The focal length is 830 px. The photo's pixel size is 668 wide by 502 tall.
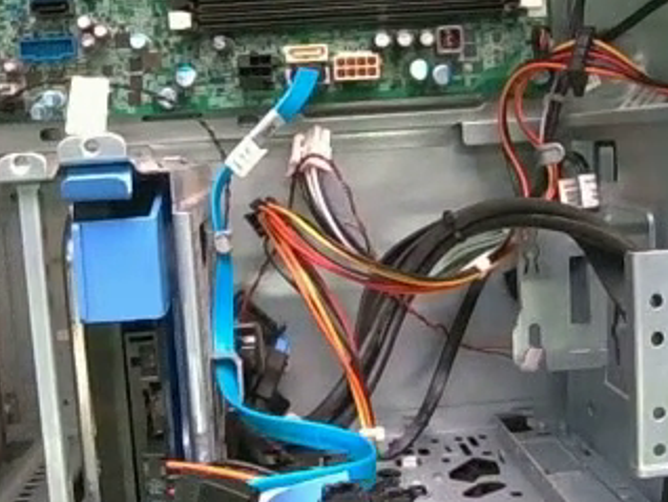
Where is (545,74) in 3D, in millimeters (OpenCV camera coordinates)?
(91, -76, 359)

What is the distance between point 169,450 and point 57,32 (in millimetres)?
202

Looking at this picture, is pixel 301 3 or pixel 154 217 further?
pixel 301 3

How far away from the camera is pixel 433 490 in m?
0.326

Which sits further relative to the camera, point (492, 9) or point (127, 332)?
point (492, 9)

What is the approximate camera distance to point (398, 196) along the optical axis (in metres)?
0.375

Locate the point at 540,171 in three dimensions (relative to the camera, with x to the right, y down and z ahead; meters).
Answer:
(0.087, -0.034, 0.350)

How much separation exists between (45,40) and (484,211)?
193 millimetres

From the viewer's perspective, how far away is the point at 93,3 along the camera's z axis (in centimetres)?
34.3

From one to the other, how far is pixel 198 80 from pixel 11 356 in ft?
0.491

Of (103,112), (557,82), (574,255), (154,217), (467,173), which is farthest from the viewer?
(467,173)

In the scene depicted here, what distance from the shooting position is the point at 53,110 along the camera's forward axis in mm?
345

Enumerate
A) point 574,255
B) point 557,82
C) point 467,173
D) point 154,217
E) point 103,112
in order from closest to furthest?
point 154,217, point 103,112, point 574,255, point 557,82, point 467,173

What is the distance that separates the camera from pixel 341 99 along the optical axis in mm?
356

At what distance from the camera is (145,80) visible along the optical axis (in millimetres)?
348

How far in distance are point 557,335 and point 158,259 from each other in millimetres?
179

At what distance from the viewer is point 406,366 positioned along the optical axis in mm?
385

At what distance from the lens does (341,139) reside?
1.204 ft

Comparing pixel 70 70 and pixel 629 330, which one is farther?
pixel 70 70

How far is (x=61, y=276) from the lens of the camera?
8.82 inches

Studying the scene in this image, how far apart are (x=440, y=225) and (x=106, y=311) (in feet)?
0.491

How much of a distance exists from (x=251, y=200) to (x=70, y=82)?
0.092 m

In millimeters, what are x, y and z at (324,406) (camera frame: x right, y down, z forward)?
(-4, 58, 313)
